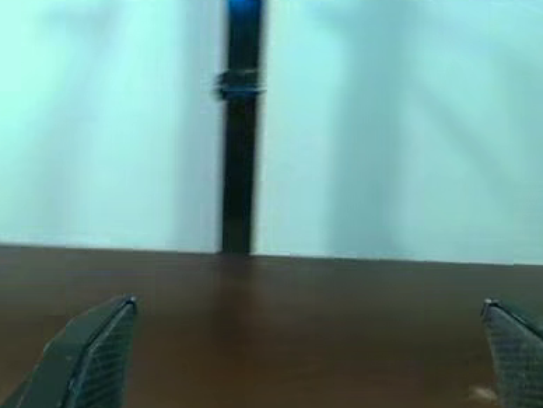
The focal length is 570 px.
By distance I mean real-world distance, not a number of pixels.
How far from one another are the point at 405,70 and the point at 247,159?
1.027 feet

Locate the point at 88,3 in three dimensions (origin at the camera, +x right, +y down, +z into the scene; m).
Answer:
(-0.266, -0.291, 0.835)

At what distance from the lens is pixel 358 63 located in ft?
2.77

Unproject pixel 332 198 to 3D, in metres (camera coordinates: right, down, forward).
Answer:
(0.096, -0.008, 0.904)

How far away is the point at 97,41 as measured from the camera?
0.85 meters

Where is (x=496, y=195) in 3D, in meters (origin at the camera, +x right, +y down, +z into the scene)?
(0.347, -0.012, 0.894)

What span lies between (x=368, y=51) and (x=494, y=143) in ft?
0.77

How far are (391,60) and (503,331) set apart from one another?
78.4 cm

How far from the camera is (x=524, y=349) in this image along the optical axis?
9.7 cm

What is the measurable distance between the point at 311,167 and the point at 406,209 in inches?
6.53

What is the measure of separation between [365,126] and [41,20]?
50.8 centimetres

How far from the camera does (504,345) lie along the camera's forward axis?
0.10 metres

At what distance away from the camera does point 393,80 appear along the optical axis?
850 millimetres

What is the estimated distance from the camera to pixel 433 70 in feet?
2.78

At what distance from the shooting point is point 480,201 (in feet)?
2.94

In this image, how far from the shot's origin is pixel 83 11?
83.8 cm

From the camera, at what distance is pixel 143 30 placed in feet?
2.76
